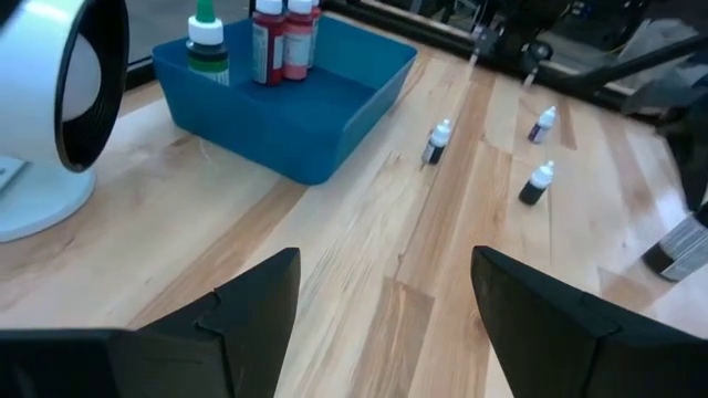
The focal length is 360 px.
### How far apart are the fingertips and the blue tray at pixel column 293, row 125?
20.0 cm

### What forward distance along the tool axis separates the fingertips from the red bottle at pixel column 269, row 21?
33.2 cm

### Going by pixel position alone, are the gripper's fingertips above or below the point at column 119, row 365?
above

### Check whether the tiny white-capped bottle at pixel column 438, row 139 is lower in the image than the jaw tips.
no

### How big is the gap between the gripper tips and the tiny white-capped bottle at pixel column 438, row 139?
28.7 cm

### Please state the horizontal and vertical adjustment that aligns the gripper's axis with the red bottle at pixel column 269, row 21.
left 10.6 cm, up 10.8 cm

